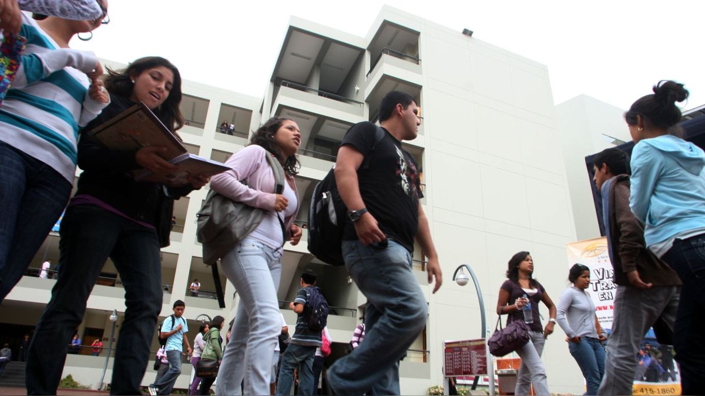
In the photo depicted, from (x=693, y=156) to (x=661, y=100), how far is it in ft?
1.56

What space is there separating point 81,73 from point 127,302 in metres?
1.20

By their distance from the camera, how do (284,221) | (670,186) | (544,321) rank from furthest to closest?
(544,321)
(284,221)
(670,186)

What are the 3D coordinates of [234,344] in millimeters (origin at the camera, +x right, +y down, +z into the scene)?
(-712, 884, 2736)

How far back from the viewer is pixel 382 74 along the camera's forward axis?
18.8 metres

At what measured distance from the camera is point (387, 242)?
7.59 feet

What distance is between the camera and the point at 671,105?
2793 millimetres

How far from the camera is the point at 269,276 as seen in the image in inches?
105

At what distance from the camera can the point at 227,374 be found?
2.67 meters

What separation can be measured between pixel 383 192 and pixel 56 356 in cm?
174

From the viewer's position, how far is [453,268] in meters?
16.8

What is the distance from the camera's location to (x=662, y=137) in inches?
105

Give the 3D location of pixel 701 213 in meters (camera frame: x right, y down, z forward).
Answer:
(1.81, 0.08, 2.34)

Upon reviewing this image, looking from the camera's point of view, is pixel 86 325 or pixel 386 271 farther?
pixel 86 325

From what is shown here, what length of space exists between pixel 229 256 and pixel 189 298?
63.5 ft

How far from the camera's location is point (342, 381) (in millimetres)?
2139

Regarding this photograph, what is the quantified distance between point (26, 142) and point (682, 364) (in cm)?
324

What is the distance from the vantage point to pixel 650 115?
9.25 feet

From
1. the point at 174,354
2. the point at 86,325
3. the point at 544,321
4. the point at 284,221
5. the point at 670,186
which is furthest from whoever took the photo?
the point at 86,325

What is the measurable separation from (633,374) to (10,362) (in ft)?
78.7

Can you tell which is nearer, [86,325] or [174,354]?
[174,354]

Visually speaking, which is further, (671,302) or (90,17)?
(671,302)

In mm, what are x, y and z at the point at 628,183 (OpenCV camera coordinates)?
(1958, -104, 3213)
